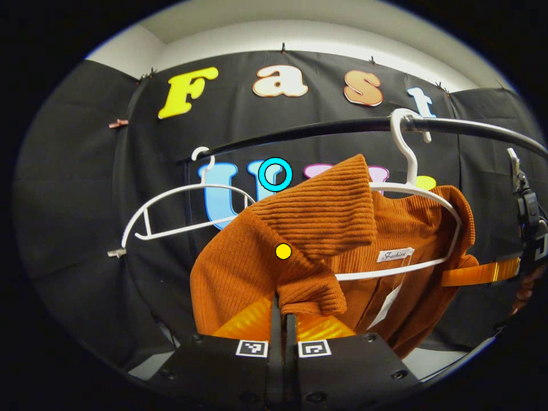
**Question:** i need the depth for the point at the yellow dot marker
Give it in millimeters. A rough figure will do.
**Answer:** 112

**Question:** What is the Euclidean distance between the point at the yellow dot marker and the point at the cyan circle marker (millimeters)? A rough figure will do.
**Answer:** 606

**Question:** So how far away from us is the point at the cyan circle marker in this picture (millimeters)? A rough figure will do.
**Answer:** 694

